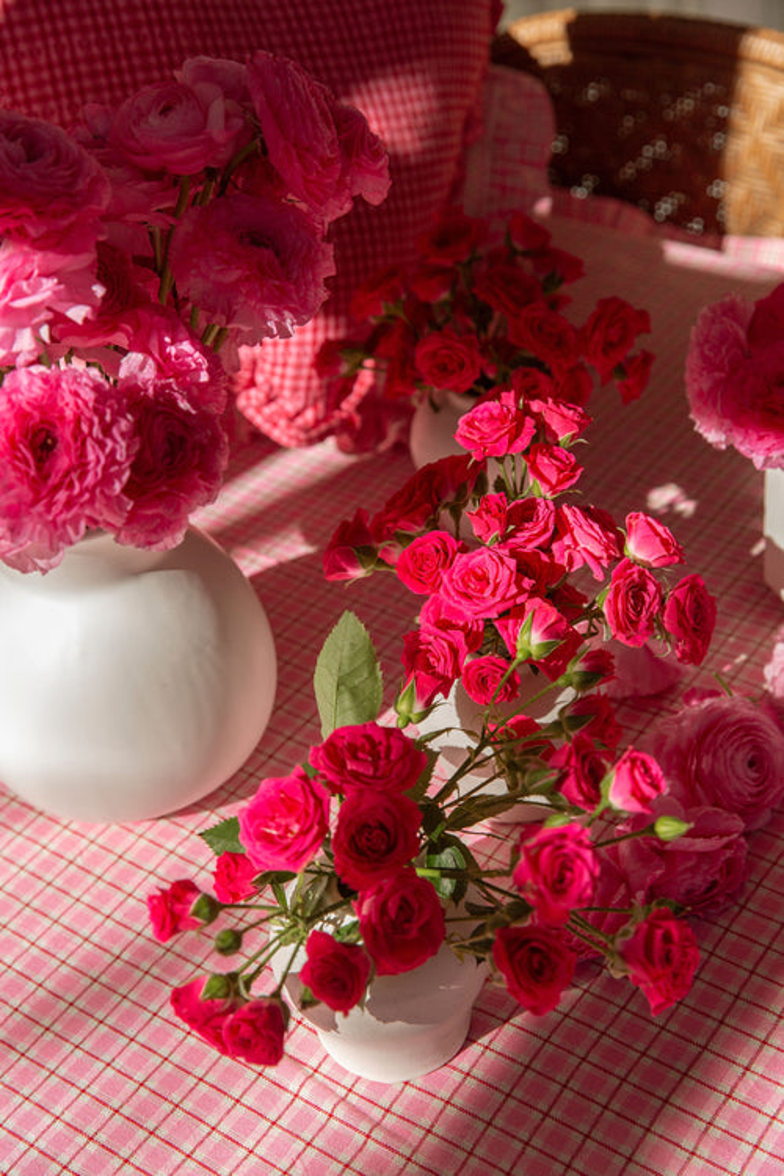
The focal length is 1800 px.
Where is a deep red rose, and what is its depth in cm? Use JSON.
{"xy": [369, 759], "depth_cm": 70.8}
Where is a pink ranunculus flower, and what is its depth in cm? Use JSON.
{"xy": [168, 461], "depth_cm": 75.9}
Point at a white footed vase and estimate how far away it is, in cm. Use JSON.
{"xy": [400, 1019], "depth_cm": 76.7}
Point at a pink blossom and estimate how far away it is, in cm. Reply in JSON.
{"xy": [251, 265], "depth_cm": 76.6}
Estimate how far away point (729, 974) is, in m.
0.863
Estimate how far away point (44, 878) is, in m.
0.925
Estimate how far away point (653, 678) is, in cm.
99.2
